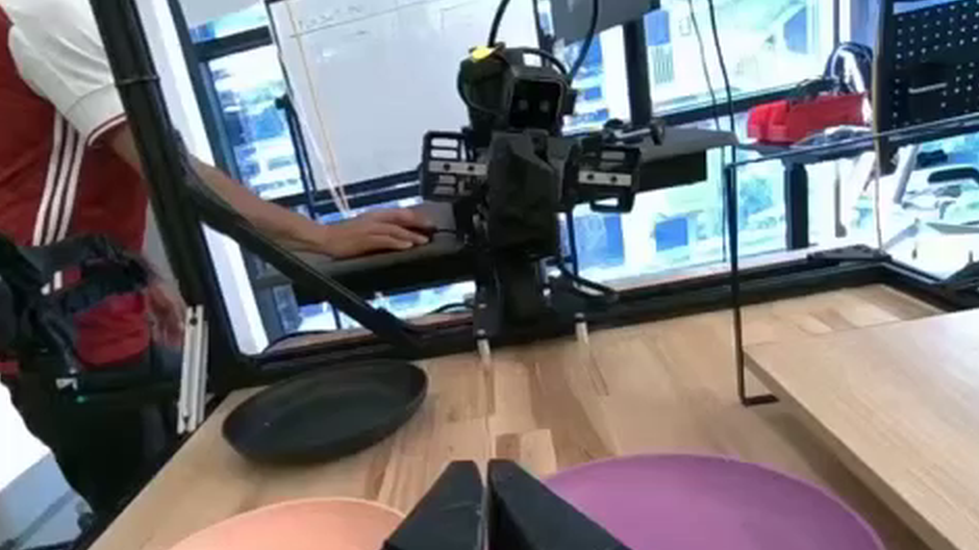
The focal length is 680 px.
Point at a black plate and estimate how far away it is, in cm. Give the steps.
Location: (319, 415)
Opposite edges: (227, 439), (425, 389)
Span in the image = sqrt((425 - 227)^2 + (439 - 389)^2) = 204 px
Physical span: about 18.8 cm
Depth = focal length * physical span / span in the image = 680 * 18.8 / 204 = 62.7 cm
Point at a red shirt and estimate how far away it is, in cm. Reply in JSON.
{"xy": [57, 190], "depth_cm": 88.1}
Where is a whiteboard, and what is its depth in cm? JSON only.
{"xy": [390, 44], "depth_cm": 296.3}
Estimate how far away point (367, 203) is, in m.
3.215
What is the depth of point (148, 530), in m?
0.520
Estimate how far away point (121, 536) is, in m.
0.521
